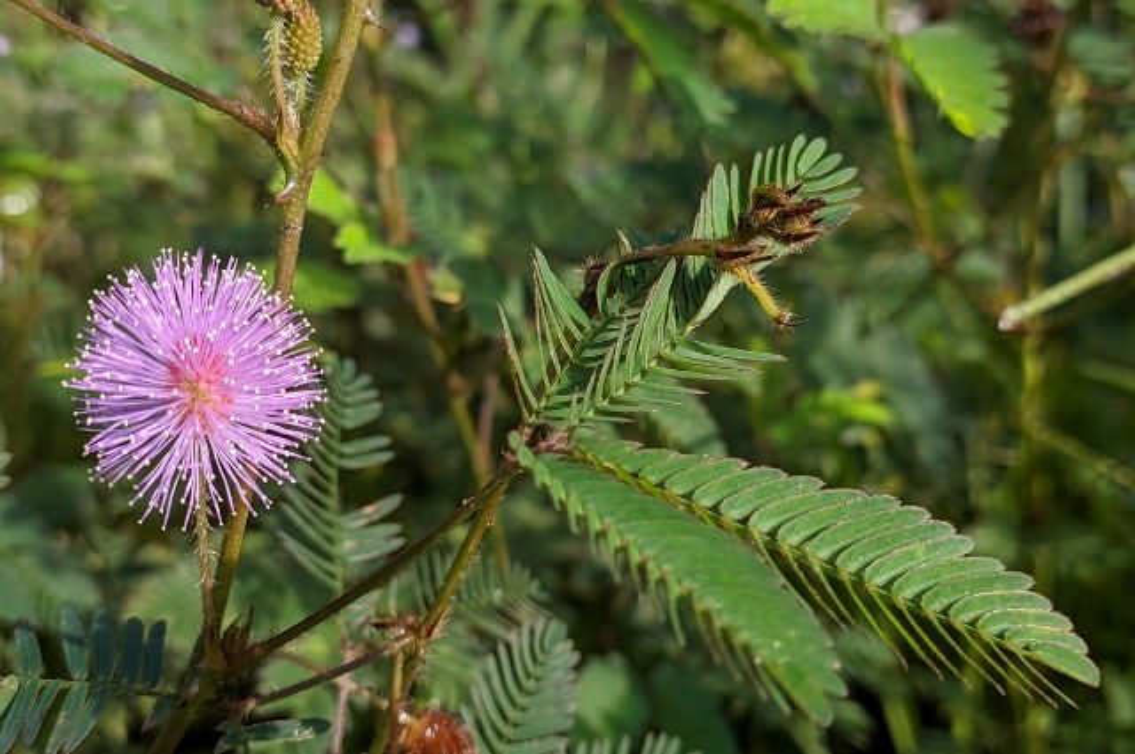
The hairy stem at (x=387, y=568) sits 116 millimeters from the camera.
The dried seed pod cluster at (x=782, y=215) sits 114 millimeters from the camera.
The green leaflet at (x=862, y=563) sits 116 millimeters from the camera.
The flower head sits 124 millimeters from the camera.
